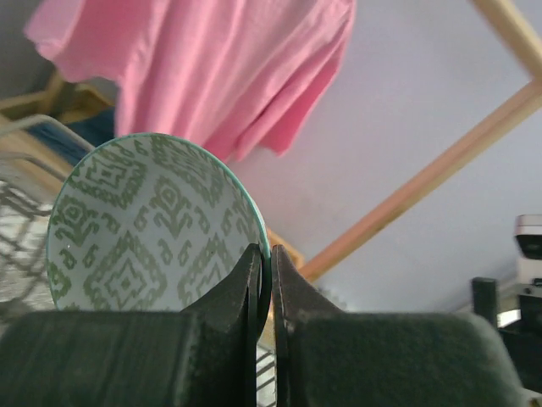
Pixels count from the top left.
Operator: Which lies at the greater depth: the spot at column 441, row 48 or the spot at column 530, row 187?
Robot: The spot at column 530, row 187.
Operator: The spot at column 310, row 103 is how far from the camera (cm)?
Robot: 58.1 centimetres.
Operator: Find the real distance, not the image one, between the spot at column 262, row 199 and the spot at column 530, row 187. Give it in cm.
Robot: 55.1 centimetres.
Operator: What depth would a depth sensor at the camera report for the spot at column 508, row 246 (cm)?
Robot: 73.4 centimetres.
